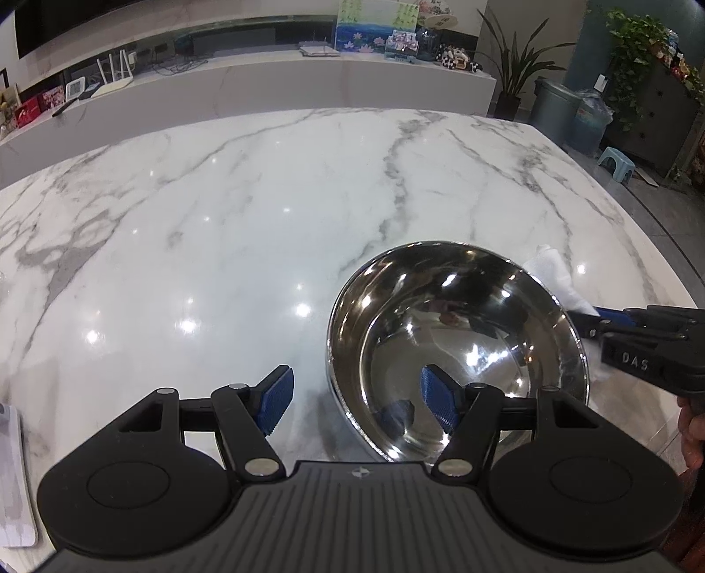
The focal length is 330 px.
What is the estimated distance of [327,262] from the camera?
24.6 cm

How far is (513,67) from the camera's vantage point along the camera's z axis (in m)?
1.23

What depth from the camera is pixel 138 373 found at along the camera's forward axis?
0.565 ft

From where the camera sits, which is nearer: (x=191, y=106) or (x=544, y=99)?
(x=191, y=106)

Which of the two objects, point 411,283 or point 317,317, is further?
point 317,317

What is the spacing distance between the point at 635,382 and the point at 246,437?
0.30m

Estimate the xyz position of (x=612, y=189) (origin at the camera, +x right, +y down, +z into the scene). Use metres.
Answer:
(1.411, -0.584, 1.362)

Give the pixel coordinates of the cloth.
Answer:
(555, 273)

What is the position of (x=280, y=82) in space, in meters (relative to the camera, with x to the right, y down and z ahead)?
(-0.310, -0.831, 1.073)

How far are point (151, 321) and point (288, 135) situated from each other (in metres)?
0.29

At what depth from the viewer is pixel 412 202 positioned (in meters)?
0.31

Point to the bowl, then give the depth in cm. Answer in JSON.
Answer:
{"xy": [458, 334], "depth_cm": 17.3}

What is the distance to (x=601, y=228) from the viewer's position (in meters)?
0.34

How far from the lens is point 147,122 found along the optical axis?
1002 mm

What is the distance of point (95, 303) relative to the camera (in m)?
0.20

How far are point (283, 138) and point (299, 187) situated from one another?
116mm

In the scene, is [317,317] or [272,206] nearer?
[317,317]

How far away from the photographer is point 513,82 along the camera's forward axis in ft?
4.24

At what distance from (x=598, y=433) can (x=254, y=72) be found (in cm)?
138.1
